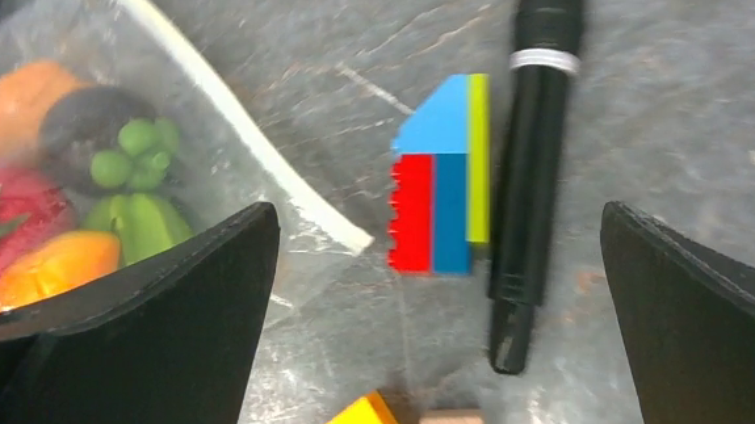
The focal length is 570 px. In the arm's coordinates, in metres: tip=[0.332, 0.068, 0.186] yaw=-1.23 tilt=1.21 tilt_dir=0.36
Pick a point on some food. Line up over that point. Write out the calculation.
Food: at (74, 259)
Where the gripper would land: (461, 273)
Offset right in the image ≈ -0.178 m
Offset up in the image ≈ 0.003 m
Image right, in the arm's axes = (cos(yaw), sin(yaw)) = (cos(-1.23), sin(-1.23)) = (0.334, -0.942)
Image up, in the arm's axes = (-sin(yaw), cos(yaw)) = (0.942, 0.334)
Move = offset right * image right + offset up * image up = -0.178 * (0.334, -0.942) + 0.003 * (0.942, 0.334) = (-0.057, 0.169) m
Goal = tip + move = (0.332, 0.068) + (-0.057, 0.169) = (0.275, 0.237) m
Distance to move = sqrt((-0.057)^2 + 0.169^2) = 0.178 m
Already lined up (within 0.02 m)? 0.178 >= 0.02, so no
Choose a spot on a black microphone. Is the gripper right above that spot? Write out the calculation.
Black microphone: at (550, 25)
Where the gripper would land: (461, 273)
Offset right in the image ≈ 0.053 m
Offset up in the image ≈ 0.136 m
Image right, in the arm's axes = (cos(yaw), sin(yaw)) = (cos(-1.23), sin(-1.23)) = (0.334, -0.942)
Image up, in the arm's axes = (-sin(yaw), cos(yaw)) = (0.942, 0.334)
Move = offset right * image right + offset up * image up = 0.053 * (0.334, -0.942) + 0.136 * (0.942, 0.334) = (0.146, -0.005) m
Goal = tip + move = (0.332, 0.068) + (0.146, -0.005) = (0.478, 0.063) m
Distance to move = sqrt(0.146^2 + (-0.005)^2) = 0.146 m
Lined up (within 0.02 m)? 0.146 >= 0.02, so no
